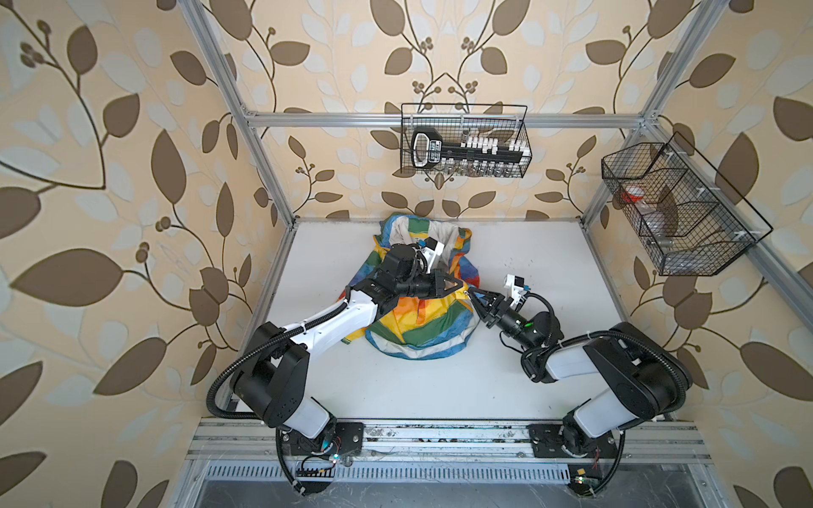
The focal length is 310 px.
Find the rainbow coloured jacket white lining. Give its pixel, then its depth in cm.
(443, 327), 91.8 cm
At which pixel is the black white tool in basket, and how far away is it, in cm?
(428, 148), 84.4 cm
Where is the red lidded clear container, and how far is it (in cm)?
(634, 194), 81.7 cm
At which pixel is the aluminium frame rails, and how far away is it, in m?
(661, 463), 0.761 m
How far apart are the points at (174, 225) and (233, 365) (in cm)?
47.4
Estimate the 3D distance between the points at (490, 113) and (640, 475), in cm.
98.9
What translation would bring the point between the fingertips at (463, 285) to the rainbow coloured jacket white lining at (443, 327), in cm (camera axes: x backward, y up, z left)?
-13.6, -13.8, 3.9
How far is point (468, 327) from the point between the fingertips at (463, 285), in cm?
17.8
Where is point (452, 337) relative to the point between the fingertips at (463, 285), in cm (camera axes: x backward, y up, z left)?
-10.9, -16.2, 1.6
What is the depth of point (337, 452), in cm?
73.1
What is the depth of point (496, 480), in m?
0.706
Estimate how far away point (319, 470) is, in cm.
73.8
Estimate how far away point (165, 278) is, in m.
0.679
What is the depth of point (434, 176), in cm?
110.5
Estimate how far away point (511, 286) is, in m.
0.790
